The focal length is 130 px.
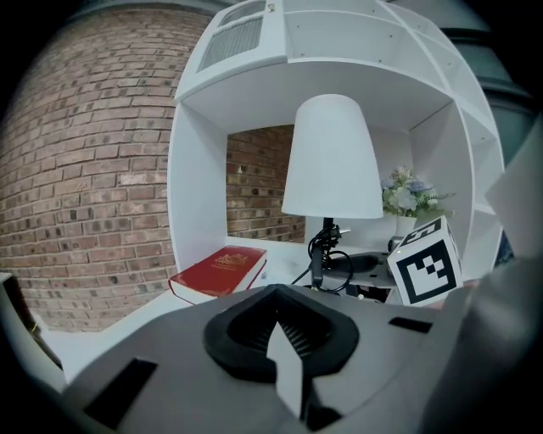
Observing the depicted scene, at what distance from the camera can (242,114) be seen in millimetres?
319

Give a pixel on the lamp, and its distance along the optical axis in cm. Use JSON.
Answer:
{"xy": [333, 161], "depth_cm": 13.0}

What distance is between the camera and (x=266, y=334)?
0.084 metres

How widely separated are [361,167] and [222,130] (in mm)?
492

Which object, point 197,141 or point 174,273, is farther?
point 174,273

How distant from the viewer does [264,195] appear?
709 mm

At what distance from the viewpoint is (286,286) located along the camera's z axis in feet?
0.325

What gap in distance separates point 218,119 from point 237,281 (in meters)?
0.480

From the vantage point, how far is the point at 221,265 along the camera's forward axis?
0.330m

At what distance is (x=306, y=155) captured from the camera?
14.7 cm

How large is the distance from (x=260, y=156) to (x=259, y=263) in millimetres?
561

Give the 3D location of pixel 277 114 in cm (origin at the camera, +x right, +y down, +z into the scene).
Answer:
(1.1, -32.3, 32.6)

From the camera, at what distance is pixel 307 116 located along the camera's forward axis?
143mm

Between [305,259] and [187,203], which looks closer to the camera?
[187,203]

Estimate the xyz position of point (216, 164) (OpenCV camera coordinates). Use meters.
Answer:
(-0.201, -0.194, 0.406)

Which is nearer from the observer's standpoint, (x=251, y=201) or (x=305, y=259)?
(x=305, y=259)

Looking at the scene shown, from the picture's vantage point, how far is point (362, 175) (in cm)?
12.4
